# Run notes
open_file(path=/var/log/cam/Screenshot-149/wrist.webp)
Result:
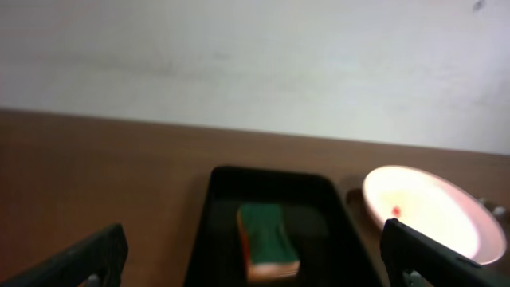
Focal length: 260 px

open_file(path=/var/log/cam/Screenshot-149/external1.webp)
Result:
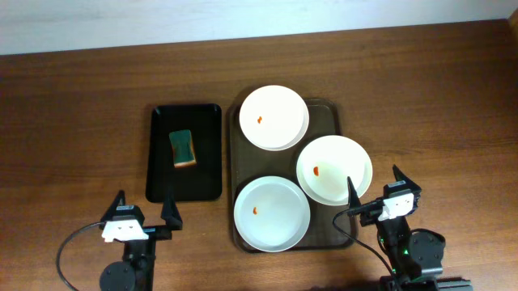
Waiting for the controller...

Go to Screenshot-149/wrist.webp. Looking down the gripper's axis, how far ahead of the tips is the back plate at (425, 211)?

~0.253 metres.

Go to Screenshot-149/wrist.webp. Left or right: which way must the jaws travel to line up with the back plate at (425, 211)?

Right.

